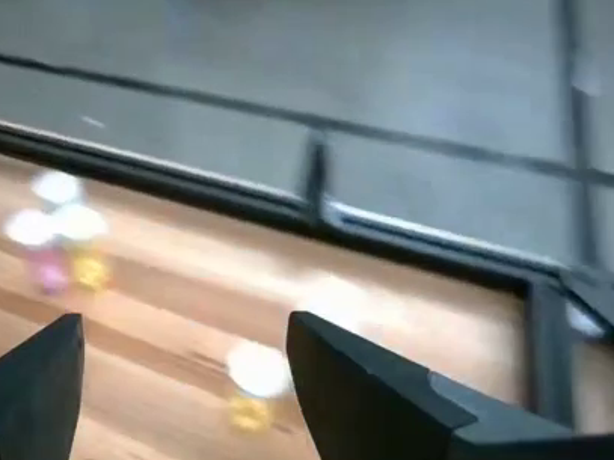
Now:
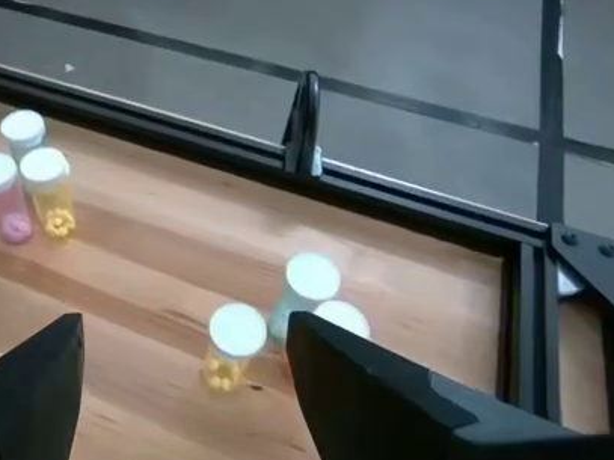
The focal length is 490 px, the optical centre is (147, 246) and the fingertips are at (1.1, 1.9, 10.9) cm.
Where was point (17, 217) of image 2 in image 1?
[53, 269]
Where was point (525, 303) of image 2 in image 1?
[542, 341]
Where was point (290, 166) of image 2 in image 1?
[306, 216]
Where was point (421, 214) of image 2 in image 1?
[435, 258]
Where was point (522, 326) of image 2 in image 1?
[541, 363]
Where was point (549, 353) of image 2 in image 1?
[572, 390]
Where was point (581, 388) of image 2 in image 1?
[607, 425]
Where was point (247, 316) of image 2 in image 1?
[270, 357]
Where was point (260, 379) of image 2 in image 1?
[285, 420]
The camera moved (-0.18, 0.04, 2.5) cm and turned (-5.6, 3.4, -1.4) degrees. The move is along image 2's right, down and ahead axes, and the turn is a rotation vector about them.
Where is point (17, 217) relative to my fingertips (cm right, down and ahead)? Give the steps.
Match in image 1: (53, 269)
Lens distortion: small
Without the rotation = (53, 269) rotated by (5.6, -3.4, 1.4) degrees = (22, 218)
Disparity in x = 22 - 17 = 5 px, too small to triangulate
Estimated depth: about 30.8 cm
Right of the camera = (x - centre x) * depth / focal length = (17 - 147) * 30.8 / 490 = -8.2 cm
Down from the camera = (y - centre y) * depth / focal length = (217 - 246) * 30.8 / 490 = -1.8 cm
Offset = (right, down, depth) - fingertips = (-8.2, -1.8, 30.8) - (1.1, 1.9, 10.9) = (-9.3, -3.7, 19.9) cm
Would the fingertips close on that exact spot? no
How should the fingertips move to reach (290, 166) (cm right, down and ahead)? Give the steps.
Match in image 1: (306, 216)
Lens distortion: small
Without the rotation = (306, 216) rotated by (5.6, -3.4, 1.4) degrees = (277, 172)
Disparity in x = 277 - 290 = -13 px
Pixels from centre = 277 - 147 = 130 px
Depth = (focal length * move right - pixels from centre * move ahead) / disparity = (490 * (-0.18) - 130 * 2.5) / (-13) = (-88.2 - 325) / (-13) = -413.2 / (-13) = 31.8 cm
Right of the camera = (x - centre x) * depth / focal length = (290 - 147) * 31.8 / 490 = 9.3 cm
Down from the camera = (y - centre y) * depth / focal length = (166 - 246) * 31.8 / 490 = -5.2 cm
Offset = (right, down, depth) - fingertips = (9.3, -5.2, 31.8) - (1.1, 1.9, 10.9) = (8.2, -7.1, 20.9) cm
Would the fingertips close on that exact spot? no
